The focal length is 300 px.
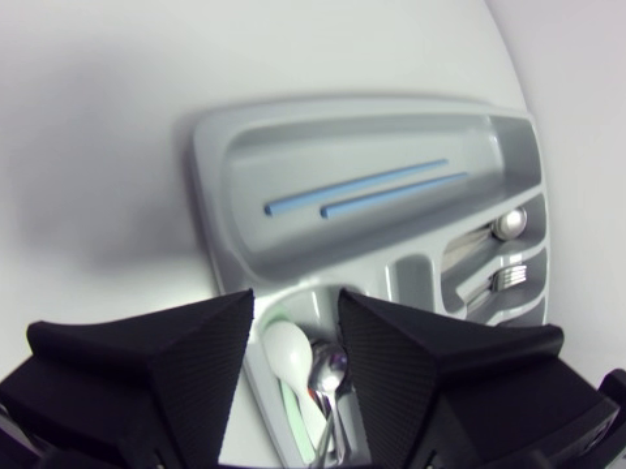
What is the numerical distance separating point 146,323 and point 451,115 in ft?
0.696

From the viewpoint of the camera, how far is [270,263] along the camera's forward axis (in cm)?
15.4

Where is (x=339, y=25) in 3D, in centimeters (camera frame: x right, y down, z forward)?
(2.3, -16.2, 18.8)

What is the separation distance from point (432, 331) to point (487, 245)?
0.269 m

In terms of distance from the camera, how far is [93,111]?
0.114 meters

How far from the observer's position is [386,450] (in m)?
0.075

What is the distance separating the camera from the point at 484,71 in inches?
12.07

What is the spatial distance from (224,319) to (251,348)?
0.149ft

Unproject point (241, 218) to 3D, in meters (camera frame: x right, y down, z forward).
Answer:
(-0.038, -0.009, 0.157)

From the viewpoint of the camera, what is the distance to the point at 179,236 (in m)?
0.142

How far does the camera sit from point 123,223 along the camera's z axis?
127mm

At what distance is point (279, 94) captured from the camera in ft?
0.546

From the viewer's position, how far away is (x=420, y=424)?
2.10 inches

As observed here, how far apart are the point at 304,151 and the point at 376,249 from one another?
7.2 centimetres

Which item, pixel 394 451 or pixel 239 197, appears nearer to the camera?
pixel 394 451

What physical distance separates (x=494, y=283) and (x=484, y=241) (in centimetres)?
6.1

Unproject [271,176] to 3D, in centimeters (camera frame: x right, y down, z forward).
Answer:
(-2.3, -3.3, 16.4)

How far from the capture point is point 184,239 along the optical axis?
0.472ft

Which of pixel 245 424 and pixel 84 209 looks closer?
pixel 84 209

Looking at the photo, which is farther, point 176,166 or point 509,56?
point 509,56

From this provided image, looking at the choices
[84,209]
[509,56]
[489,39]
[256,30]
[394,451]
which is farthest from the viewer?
[509,56]

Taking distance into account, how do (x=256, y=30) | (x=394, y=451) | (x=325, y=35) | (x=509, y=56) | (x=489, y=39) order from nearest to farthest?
(x=394, y=451), (x=256, y=30), (x=325, y=35), (x=489, y=39), (x=509, y=56)

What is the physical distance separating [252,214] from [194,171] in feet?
0.155
